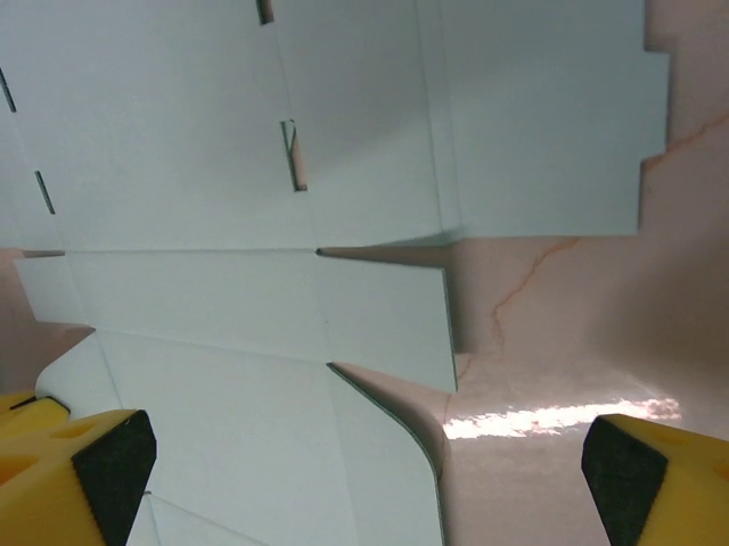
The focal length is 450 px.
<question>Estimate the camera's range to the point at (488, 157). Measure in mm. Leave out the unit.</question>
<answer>104</answer>
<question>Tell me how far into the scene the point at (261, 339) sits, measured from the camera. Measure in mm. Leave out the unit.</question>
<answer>164</answer>
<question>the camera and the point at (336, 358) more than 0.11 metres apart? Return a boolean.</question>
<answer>true</answer>
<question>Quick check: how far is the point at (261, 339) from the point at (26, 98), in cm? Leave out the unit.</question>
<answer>14.7</answer>
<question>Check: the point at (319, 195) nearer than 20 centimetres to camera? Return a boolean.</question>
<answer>true</answer>
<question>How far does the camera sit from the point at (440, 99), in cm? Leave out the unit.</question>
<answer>10.5</answer>
